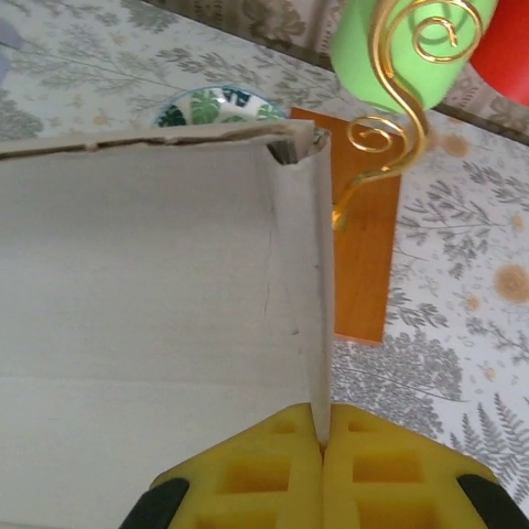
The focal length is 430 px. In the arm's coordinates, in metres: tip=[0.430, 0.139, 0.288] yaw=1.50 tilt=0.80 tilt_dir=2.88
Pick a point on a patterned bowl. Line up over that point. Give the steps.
Patterned bowl: at (219, 107)
Going straight down, the gripper lands at: (254, 422)
Error right in the image ≈ -0.040 m
Error up in the image ≈ 0.260 m
Image right, in the arm's axes = (cos(yaw), sin(yaw)) = (cos(1.50), sin(1.50)) = (0.071, 0.997)
Image up, in the arm's axes = (-sin(yaw), cos(yaw)) = (-0.997, 0.071)
Move = error right × image right + error up × image up = -0.040 × (0.071, 0.997) + 0.260 × (-0.997, 0.071) = (-0.262, -0.021) m
Goal = tip + move = (0.430, 0.139) + (-0.262, -0.021) = (0.168, 0.118) m
Length of the move = √((-0.262)² + (-0.021)²) = 0.263 m
Lined up to begin with (within 0.02 m)? 0.263 ≥ 0.02, so no
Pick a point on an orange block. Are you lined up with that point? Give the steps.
Orange block: at (363, 254)
Going straight down, the gripper lands at: (254, 422)
Error right in the image ≈ 0.091 m
Error up in the image ≈ 0.141 m
Image right, in the arm's axes = (cos(yaw), sin(yaw)) = (cos(1.50), sin(1.50)) = (0.071, 0.997)
Image up, in the arm's axes = (-sin(yaw), cos(yaw)) = (-0.997, 0.071)
Move = error right × image right + error up × image up = 0.091 × (0.071, 0.997) + 0.141 × (-0.997, 0.071) = (-0.134, 0.101) m
Goal = tip + move = (0.430, 0.139) + (-0.134, 0.101) = (0.296, 0.240) m
Length of the move = √((-0.134)² + 0.101²) = 0.168 m
Lined up (within 0.02 m)? 0.168 ≥ 0.02, so no
